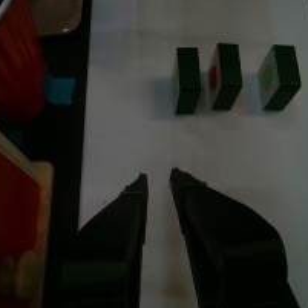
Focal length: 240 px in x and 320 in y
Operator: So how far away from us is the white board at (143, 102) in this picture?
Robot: 24.7 cm.
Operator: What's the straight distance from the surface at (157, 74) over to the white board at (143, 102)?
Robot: 2.9 cm.
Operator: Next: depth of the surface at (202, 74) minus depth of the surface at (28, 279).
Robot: 10.9 cm.
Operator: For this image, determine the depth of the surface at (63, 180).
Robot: 22.4 cm.
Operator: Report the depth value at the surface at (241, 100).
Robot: 25.1 cm.
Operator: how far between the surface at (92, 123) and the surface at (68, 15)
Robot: 11.0 cm.
